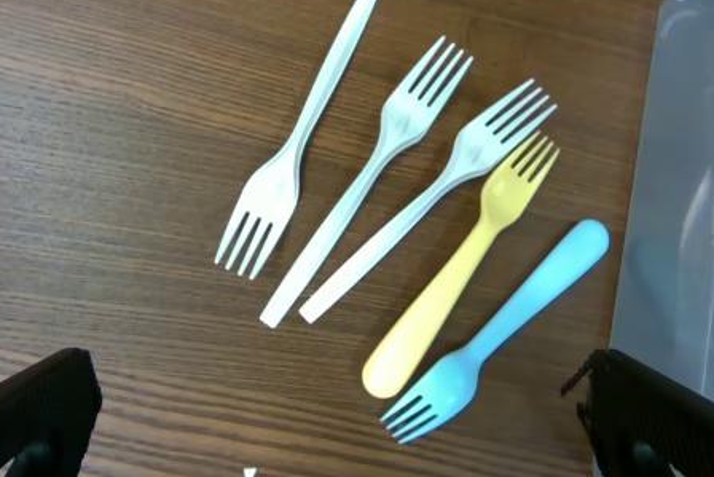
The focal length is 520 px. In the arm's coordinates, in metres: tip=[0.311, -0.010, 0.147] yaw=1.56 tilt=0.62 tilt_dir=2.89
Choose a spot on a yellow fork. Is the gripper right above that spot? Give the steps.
Yellow fork: pixel (470, 254)
Spot straight below the gripper: (286, 308)
Gap right in the picture ~ 0.092 m
Gap up in the picture ~ 0.028 m
Picture right, in the arm's axes = (cos(yaw), sin(yaw)) = (cos(1.56), sin(1.56)) = (0.011, 1.000)
Picture up, in the arm's axes = (-sin(yaw), cos(yaw)) = (-1.000, 0.011)
Move = gap right * picture right + gap up * picture up = 0.092 * (0.011, 1.000) + 0.028 * (-1.000, 0.011) = (-0.027, 0.092) m
New position = tip + move = (0.311, -0.010) + (-0.027, 0.092) = (0.284, 0.082) m
Length of the move = sqrt((-0.027)**2 + 0.092**2) = 0.096 m
Lined up (within 0.02 m)? 0.096 >= 0.02, so no
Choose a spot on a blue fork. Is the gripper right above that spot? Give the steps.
Blue fork: pixel (512, 319)
Spot straight below the gripper: (286, 308)
Gap right in the picture ~ 0.117 m
Gap up in the picture ~ -0.006 m
Picture right, in the arm's axes = (cos(yaw), sin(yaw)) = (cos(1.56), sin(1.56)) = (0.011, 1.000)
Picture up, in the arm's axes = (-sin(yaw), cos(yaw)) = (-1.000, 0.011)
Move = gap right * picture right + gap up * picture up = 0.117 * (0.011, 1.000) + (-0.006) * (-1.000, 0.011) = (0.007, 0.117) m
New position = tip + move = (0.311, -0.010) + (0.007, 0.117) = (0.318, 0.107) m
Length of the move = sqrt(0.007**2 + 0.117**2) = 0.117 m
Lined up (within 0.02 m)? 0.117 >= 0.02, so no
